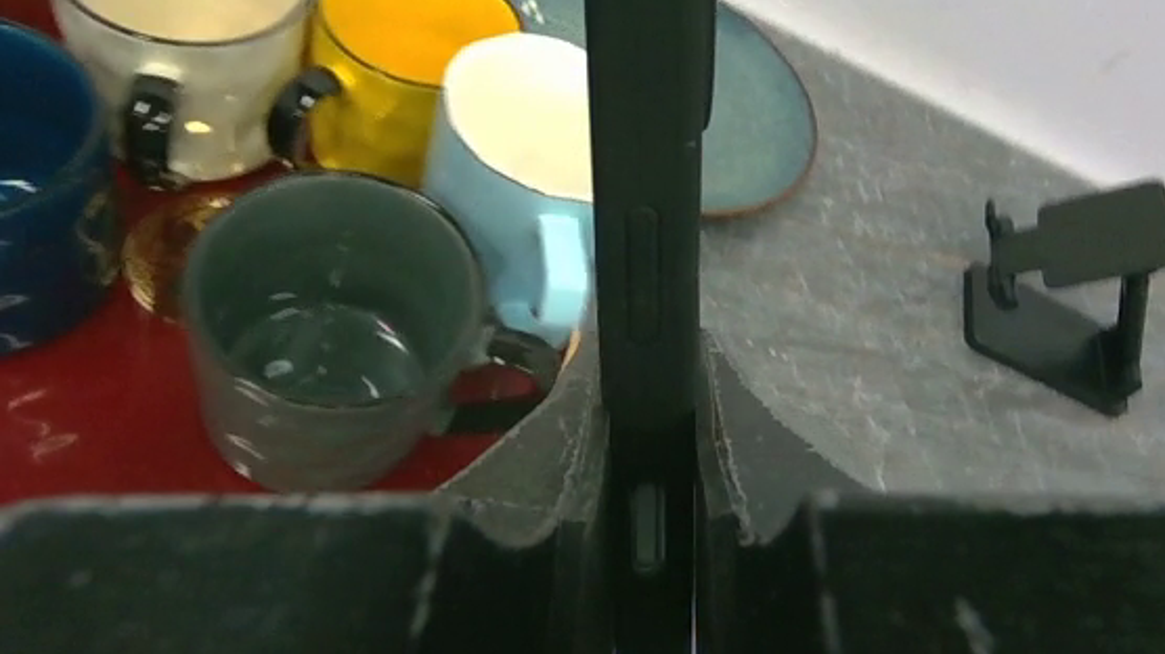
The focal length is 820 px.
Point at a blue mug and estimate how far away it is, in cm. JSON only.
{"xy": [57, 189], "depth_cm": 24.3}
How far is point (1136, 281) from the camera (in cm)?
45.6
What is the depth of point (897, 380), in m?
0.451
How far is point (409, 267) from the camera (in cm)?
29.8
